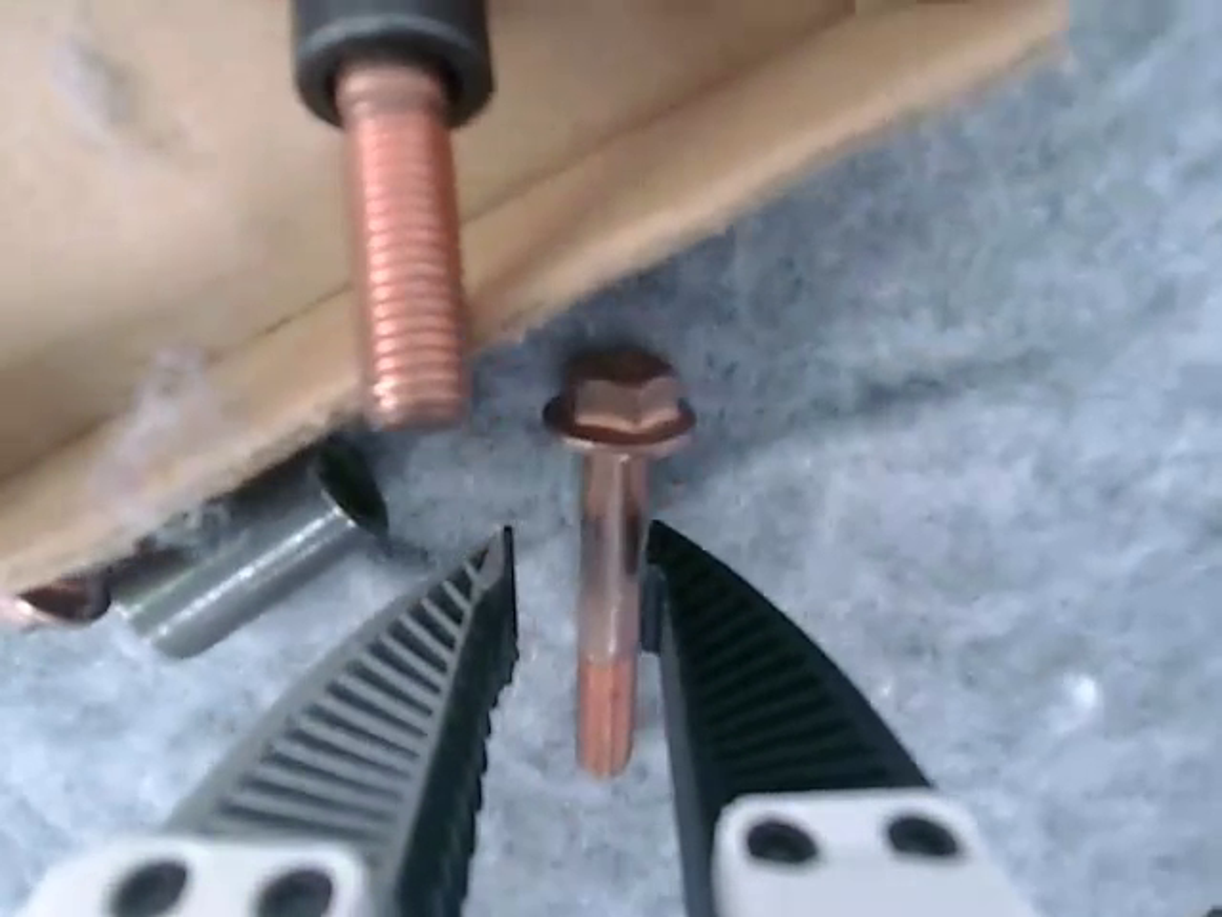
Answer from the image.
Input: Is the copper bolt at (392, 104) farther from the camera than the copper-coloured hex-head bolt at (621, 411), or is it the other way around?
Output: the copper-coloured hex-head bolt
Input: How long is the copper bolt at (392, 104) from one end to the other?
Output: 3.0 centimeters
Input: How long would a straight line from the cardboard box at (176, 335) to the copper bolt at (392, 104) be?
Output: 5.7 centimeters
Input: What's the camera's distance to the cardboard box?
Output: 11.2 centimeters
